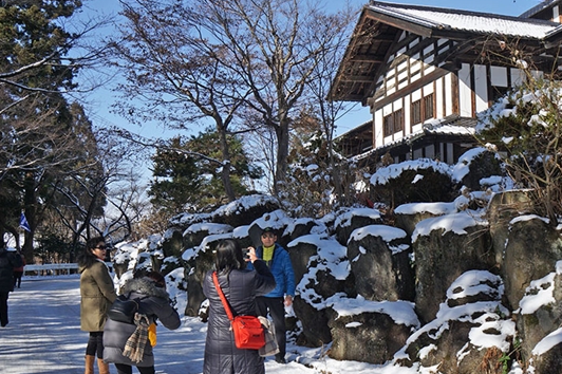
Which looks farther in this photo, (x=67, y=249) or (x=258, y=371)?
(x=67, y=249)

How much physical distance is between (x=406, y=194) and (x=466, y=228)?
2871 mm

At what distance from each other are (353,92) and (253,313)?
77.9 ft

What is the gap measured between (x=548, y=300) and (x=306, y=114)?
13.7 metres

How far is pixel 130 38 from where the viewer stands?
1876 centimetres

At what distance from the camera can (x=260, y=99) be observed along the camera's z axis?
18928mm

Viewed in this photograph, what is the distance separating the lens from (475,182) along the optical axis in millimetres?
10656

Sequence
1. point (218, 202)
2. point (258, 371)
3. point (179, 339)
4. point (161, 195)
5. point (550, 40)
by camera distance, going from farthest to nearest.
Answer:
point (161, 195) → point (218, 202) → point (550, 40) → point (179, 339) → point (258, 371)

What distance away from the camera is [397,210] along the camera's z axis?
9.70 m

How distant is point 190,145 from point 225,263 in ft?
76.1

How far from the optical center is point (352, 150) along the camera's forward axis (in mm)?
27864

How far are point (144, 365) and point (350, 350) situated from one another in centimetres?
388

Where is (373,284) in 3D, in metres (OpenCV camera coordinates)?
(1.39, 1.47, 9.19)

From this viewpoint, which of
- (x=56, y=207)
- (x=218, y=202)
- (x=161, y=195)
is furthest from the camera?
(x=56, y=207)

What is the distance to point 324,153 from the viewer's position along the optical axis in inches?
631

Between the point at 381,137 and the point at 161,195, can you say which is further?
the point at 161,195

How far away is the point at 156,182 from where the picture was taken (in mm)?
36462

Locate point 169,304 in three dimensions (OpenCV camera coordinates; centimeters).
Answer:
(-105, 111, 577)

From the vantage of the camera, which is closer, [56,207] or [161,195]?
[161,195]

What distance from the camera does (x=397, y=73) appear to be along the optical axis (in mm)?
24611

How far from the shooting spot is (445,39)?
69.6 ft

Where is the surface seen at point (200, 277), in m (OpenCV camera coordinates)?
(-1.82, 2.04, 13.85)

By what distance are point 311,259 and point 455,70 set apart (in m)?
12.4
